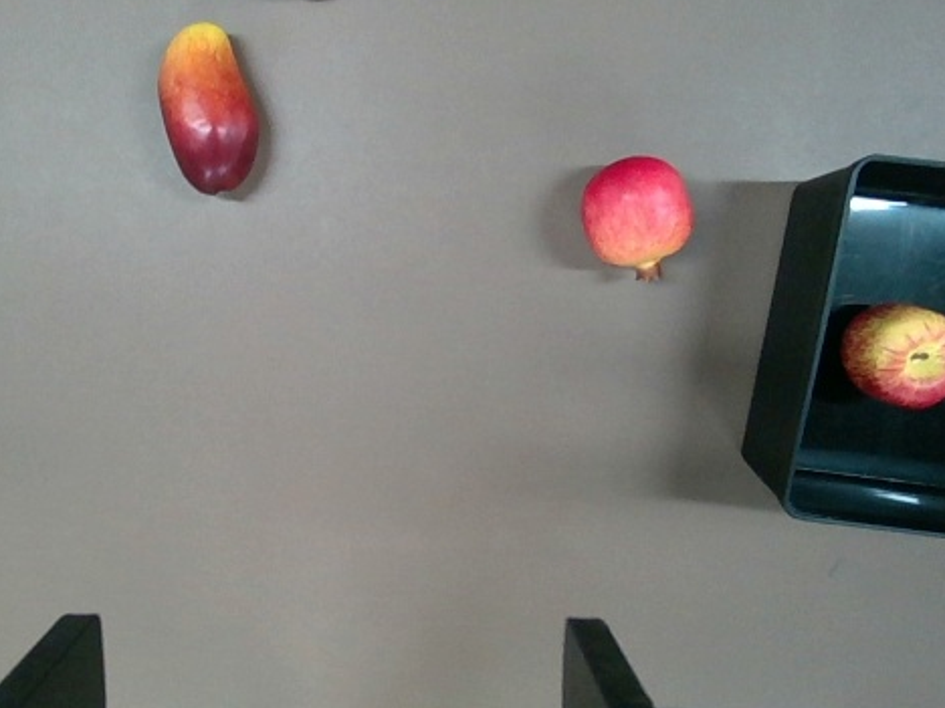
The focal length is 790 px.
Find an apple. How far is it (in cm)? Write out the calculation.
Pixel: (907, 360)
Edge pixels: (888, 403), (920, 307)
Span in pixels = √((920 - 888)² + (403 - 307)²) = 101 px
True span ≈ 6.9 cm
Distance = focal length · true span / span in pixels = 790 · 6.9 / 101 = 54.0 cm
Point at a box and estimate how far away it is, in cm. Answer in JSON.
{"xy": [889, 228], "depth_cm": 58.2}
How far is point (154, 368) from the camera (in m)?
0.64
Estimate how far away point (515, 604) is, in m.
0.65
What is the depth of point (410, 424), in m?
0.64
